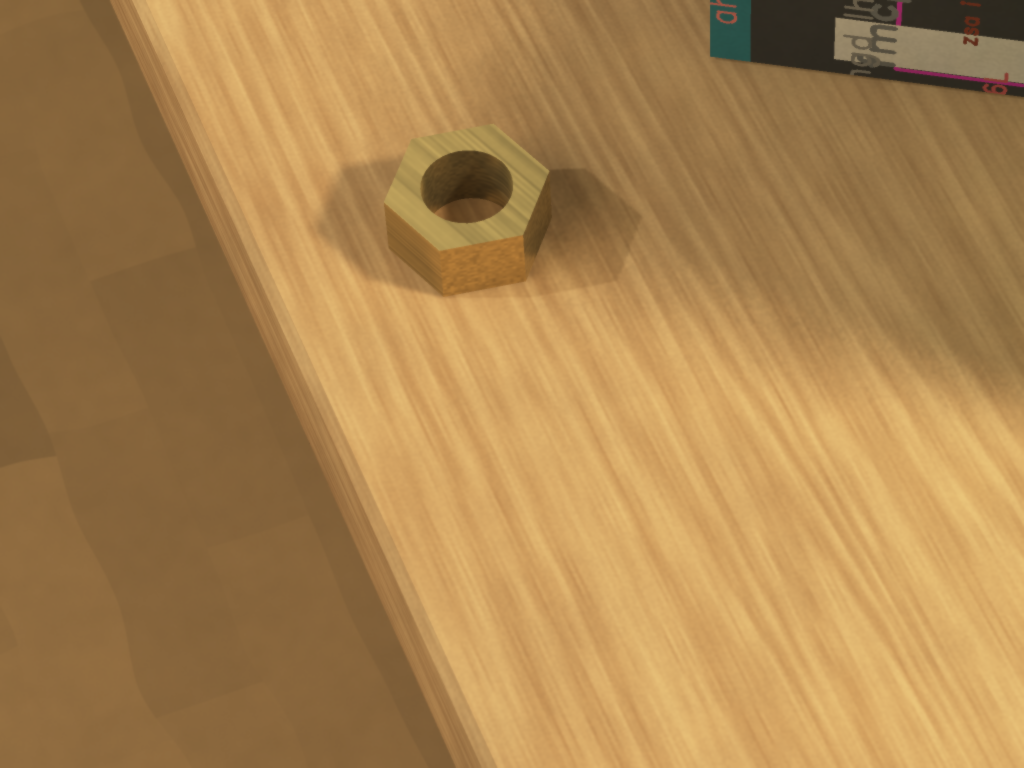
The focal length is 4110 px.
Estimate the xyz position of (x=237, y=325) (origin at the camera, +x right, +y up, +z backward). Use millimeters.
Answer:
(-108, 23, -1616)

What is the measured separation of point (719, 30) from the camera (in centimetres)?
74.5

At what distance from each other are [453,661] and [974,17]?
152 millimetres

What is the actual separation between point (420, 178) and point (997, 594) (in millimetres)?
126

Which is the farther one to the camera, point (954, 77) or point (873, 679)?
point (954, 77)

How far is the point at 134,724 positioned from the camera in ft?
4.96

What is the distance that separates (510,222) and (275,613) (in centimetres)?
83.4

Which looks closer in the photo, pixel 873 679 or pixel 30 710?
pixel 873 679

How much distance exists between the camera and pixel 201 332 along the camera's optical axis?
63.56 inches

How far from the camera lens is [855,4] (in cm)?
73.2

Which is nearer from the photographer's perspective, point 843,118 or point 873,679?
point 873,679

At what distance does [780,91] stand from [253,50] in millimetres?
97

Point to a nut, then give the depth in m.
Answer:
(465, 176), 0.730 m

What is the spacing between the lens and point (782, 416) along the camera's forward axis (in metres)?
0.70

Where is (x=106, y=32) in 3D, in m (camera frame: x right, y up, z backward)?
(-0.168, 0.146, -1.707)

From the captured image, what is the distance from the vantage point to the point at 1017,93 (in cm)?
74.2

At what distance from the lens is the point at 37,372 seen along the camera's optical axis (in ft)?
5.27

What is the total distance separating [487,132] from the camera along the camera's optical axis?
2.384 ft
